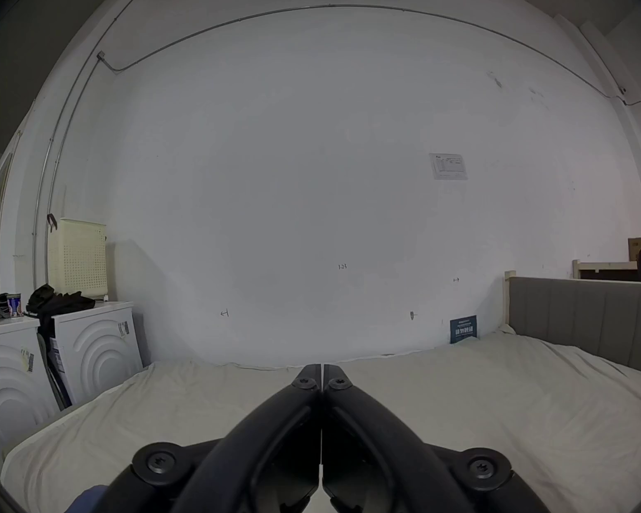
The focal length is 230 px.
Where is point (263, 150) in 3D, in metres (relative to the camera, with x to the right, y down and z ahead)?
(-0.316, -0.591, 1.207)

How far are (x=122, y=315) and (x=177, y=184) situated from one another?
2.747ft

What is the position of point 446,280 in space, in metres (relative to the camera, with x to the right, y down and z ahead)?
(0.670, 0.124, 1.134)

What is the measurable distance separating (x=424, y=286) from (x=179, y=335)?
1.41m

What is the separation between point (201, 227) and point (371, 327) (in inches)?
41.75

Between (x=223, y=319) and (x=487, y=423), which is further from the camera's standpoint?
(x=223, y=319)

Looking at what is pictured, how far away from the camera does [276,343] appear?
45.33 inches

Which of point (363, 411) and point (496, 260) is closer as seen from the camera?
point (363, 411)

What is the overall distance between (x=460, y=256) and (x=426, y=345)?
1.707ft

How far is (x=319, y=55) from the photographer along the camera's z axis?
121.9 cm

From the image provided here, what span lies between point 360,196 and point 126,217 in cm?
152.1

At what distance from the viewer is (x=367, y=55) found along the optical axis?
1.21 meters

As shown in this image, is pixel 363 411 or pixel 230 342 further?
pixel 230 342

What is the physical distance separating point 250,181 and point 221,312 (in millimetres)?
724

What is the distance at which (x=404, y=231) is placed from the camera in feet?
3.80

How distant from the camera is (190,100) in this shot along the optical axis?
124.5 cm

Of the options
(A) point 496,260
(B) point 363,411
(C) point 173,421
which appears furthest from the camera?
(A) point 496,260

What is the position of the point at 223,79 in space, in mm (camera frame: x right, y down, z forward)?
(-672, -1220, 1240)

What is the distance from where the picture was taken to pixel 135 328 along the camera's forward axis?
3.944 ft

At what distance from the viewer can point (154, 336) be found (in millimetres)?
1190

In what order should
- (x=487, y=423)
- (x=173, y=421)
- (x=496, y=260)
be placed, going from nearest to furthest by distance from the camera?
(x=487, y=423), (x=173, y=421), (x=496, y=260)

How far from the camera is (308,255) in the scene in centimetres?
117.1

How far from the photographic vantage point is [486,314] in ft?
3.64
